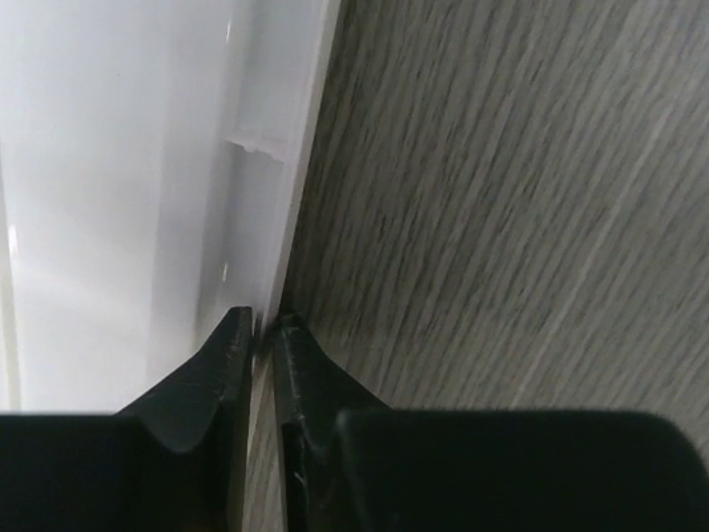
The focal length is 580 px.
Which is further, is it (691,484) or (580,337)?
(580,337)

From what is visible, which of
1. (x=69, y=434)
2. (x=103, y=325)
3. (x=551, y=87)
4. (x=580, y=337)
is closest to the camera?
(x=69, y=434)

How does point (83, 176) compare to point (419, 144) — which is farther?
point (83, 176)

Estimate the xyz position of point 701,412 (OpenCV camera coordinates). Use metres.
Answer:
(0.073, 0.031, 0.134)

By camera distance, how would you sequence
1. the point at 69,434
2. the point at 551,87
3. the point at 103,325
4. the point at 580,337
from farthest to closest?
the point at 103,325
the point at 580,337
the point at 551,87
the point at 69,434

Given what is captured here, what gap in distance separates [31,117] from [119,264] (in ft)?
0.15

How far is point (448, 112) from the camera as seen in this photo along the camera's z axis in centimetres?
11.7

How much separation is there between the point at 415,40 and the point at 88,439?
0.10 meters

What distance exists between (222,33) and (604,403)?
0.12 m

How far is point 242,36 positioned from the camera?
11.9 cm

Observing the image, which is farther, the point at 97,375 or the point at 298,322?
the point at 97,375

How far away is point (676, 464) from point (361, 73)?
0.10 metres

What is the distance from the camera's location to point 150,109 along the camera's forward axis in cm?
13.1

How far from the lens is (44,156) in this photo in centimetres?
14.5

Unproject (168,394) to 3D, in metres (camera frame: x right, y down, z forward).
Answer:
(-0.029, 0.020, 0.086)

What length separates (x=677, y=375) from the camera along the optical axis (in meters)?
0.13

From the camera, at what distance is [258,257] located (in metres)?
0.14

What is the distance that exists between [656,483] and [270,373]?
71mm

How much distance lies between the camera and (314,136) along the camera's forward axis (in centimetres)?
12.5

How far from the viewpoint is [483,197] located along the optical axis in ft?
0.40

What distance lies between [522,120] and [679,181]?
3.0 cm

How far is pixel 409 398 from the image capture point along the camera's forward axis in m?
0.15

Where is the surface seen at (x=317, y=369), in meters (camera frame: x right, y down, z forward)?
(-0.007, 0.018, 0.101)
